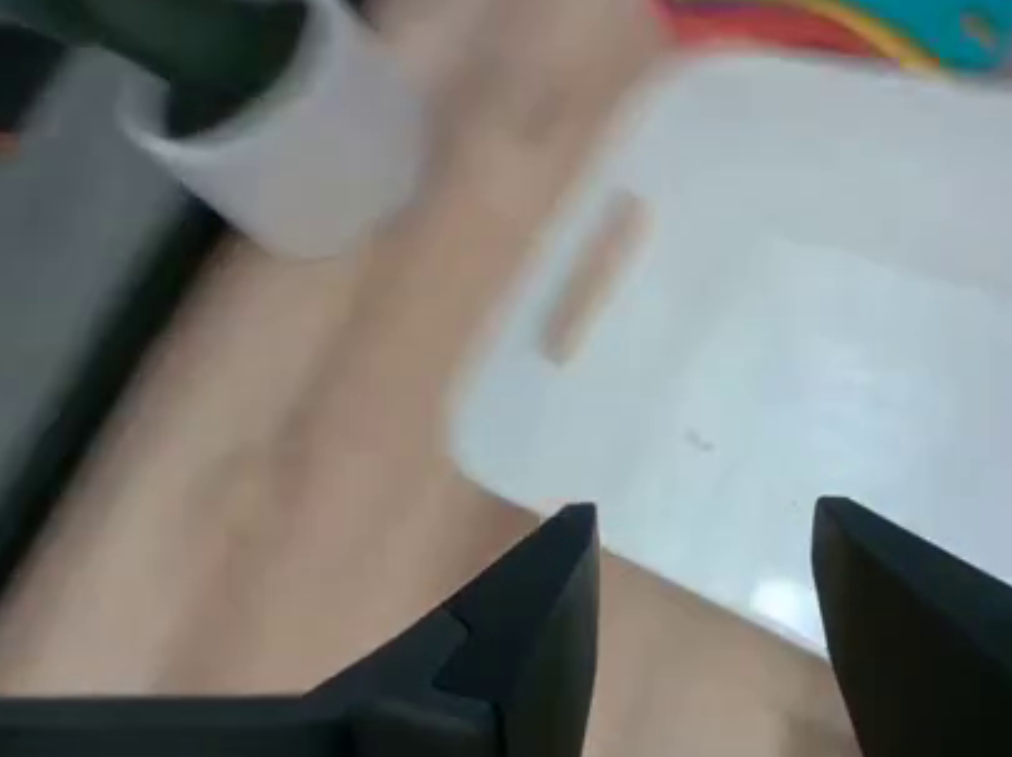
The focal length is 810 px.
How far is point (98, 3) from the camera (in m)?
0.26
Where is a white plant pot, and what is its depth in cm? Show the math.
Pixel: (306, 166)
Edges: (211, 203), (373, 37)
Size in the image = √((373 − 211)² + (203 − 37)²) = 232 px
True size ≈ 9.7 cm
Depth = focal length × true size ÷ size in the image = 810 × 9.7 ÷ 232 = 33.9 cm
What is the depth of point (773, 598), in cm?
23.5
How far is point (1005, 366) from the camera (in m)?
0.24
